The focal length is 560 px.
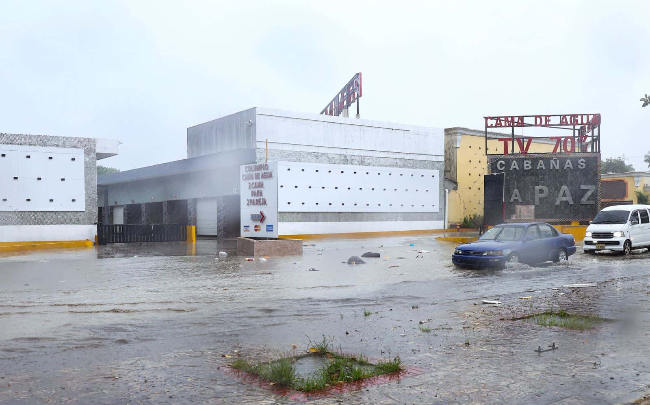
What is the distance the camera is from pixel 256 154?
1442 inches

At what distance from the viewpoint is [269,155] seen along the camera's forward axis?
37.6m

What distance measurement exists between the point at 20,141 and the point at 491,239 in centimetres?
2445

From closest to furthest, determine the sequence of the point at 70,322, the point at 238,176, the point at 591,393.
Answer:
the point at 591,393 < the point at 70,322 < the point at 238,176

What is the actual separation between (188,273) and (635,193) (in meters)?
56.6

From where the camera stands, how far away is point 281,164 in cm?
3791

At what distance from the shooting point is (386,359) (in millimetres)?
6430

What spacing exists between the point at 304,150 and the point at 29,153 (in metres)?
17.3

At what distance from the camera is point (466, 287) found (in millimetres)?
12930

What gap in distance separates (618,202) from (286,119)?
29710mm

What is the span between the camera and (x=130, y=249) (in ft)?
89.1

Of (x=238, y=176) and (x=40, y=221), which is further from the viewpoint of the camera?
(x=238, y=176)

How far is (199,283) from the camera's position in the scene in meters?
14.0

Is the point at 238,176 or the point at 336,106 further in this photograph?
the point at 336,106

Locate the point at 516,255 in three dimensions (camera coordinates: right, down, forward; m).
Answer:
(5.78, 1.59, 16.75)

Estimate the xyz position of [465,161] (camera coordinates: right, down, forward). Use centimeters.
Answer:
(1272, -375, 5044)

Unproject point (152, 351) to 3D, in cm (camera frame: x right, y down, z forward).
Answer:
(-215, 185, 694)

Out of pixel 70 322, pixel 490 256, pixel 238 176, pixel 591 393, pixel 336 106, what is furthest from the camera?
pixel 336 106

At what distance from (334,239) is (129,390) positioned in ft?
103

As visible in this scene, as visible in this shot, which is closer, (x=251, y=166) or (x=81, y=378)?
(x=81, y=378)

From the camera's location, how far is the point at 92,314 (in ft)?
31.7

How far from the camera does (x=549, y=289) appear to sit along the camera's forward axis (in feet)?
40.7

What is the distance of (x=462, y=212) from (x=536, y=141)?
14317 millimetres
